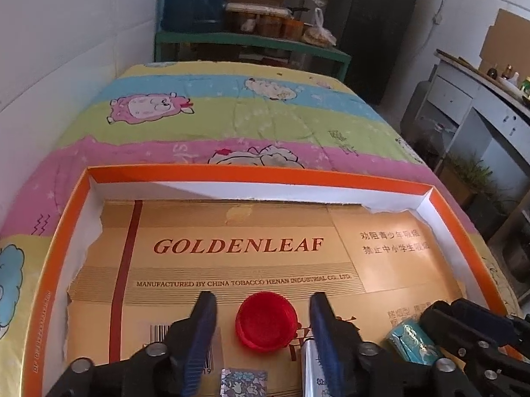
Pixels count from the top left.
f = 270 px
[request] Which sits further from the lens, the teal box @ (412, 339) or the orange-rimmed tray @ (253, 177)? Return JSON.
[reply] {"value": "orange-rimmed tray"}
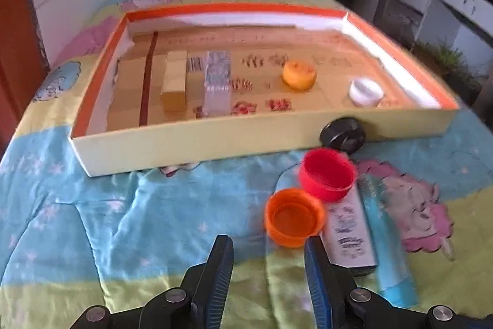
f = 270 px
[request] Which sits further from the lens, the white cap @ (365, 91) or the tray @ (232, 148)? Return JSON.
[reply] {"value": "white cap"}
